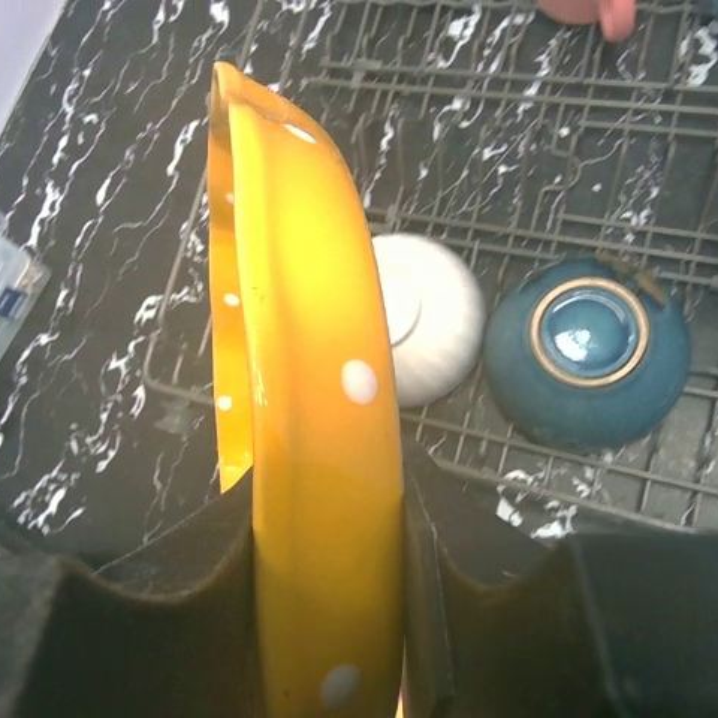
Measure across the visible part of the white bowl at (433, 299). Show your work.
True span ≈ 10.0 cm
Edges: (422, 237), (447, 392)
Span in pixels = √((447 - 422)² + (392 - 237)²) = 157 px
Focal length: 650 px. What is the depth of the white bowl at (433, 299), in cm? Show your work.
Distance from the camera = focal length · true span / span in pixels = 650 · 10.0 / 157 = 41.4 cm
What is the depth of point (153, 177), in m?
0.557
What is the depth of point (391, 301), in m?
0.387
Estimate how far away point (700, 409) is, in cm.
39.7
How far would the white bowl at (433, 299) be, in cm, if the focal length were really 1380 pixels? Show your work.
Distance from the camera = focal length · true span / span in pixels = 1380 · 10.0 / 157 = 87.9 cm
